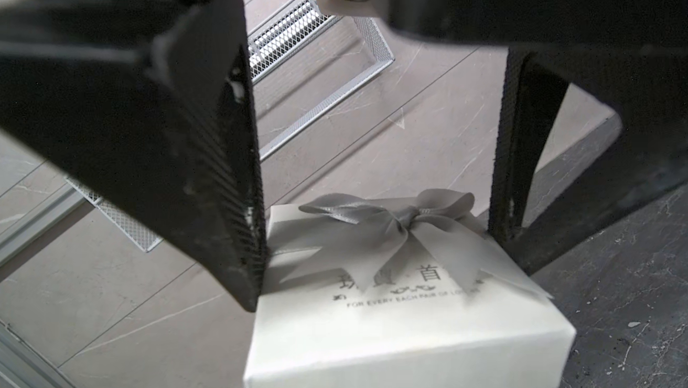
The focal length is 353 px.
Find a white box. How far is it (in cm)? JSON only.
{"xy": [400, 352], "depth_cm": 7.7}
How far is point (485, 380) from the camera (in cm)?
8.4
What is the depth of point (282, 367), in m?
0.07
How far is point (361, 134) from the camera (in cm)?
62.4
